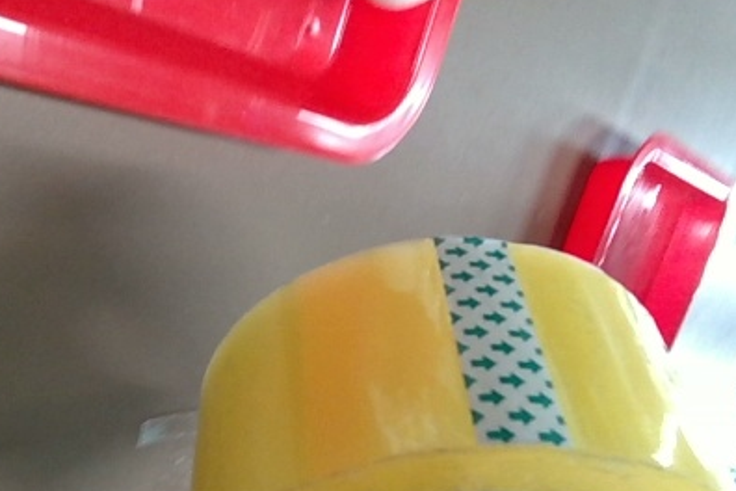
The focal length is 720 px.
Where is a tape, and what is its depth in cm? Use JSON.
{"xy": [441, 415], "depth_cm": 11.1}
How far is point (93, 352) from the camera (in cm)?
23.4
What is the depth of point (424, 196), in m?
0.33
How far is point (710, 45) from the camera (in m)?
0.52
